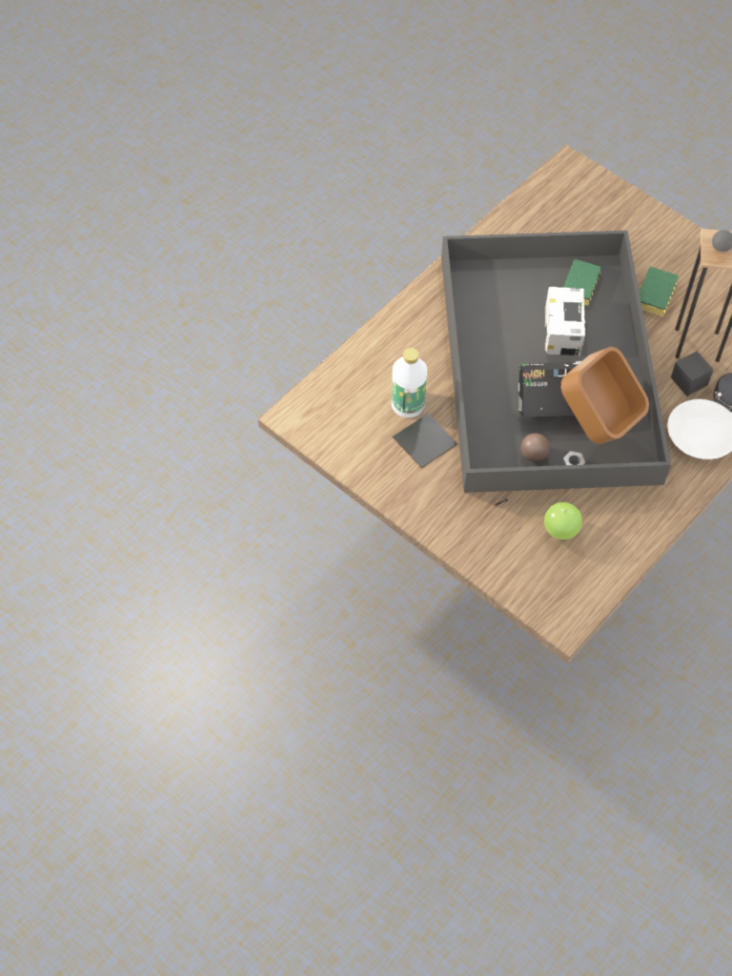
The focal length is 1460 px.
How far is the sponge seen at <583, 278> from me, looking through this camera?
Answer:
10.3 ft.
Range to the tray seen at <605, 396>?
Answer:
9.5 ft.
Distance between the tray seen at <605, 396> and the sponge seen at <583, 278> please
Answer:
1.2 ft.
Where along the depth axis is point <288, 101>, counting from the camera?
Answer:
14.3 ft.
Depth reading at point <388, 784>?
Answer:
10.7 ft.
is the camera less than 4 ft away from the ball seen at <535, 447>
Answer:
Nope.
